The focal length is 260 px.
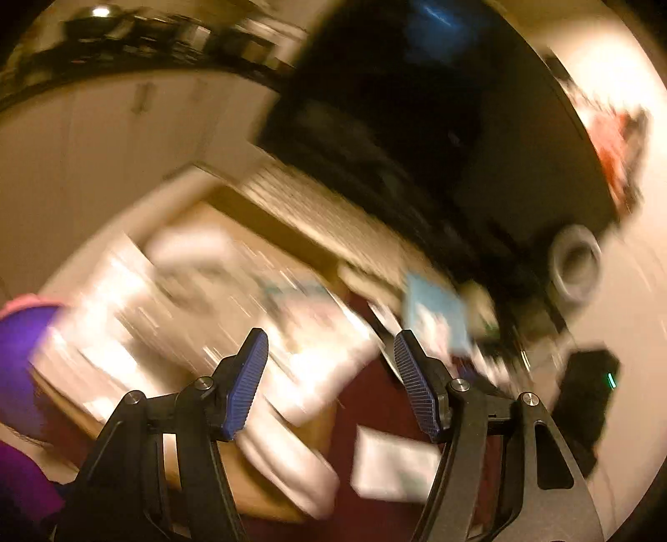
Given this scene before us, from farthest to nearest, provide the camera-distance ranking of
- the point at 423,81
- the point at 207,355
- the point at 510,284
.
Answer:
the point at 510,284 > the point at 423,81 > the point at 207,355

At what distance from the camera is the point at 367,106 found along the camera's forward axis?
321mm

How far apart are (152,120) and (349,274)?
112.2cm

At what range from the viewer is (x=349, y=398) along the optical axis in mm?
238

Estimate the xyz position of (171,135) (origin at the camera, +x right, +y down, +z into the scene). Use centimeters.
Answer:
(-81.8, -70.7, 99.5)

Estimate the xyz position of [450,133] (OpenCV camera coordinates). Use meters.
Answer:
(0.187, -0.219, 0.329)

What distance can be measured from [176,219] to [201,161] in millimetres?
1629

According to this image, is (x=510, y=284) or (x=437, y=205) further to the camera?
(x=510, y=284)

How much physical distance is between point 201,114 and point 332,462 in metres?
1.61

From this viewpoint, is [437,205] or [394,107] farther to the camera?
[437,205]

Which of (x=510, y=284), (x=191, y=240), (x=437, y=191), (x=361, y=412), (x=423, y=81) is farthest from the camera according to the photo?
(x=510, y=284)

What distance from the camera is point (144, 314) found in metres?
0.13

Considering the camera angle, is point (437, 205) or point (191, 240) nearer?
point (191, 240)

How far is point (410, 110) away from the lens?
316 mm

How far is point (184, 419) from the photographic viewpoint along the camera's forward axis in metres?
0.06

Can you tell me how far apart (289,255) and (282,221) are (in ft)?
0.15

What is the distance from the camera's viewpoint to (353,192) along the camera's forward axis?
1.388 feet

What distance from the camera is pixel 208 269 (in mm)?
180

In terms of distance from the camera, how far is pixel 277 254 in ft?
1.04

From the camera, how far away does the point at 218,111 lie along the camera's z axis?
1.27 m

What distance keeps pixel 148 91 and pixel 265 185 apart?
89.0 centimetres

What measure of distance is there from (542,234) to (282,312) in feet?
1.82

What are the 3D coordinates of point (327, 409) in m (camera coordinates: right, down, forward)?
(-0.002, 0.106, 0.181)
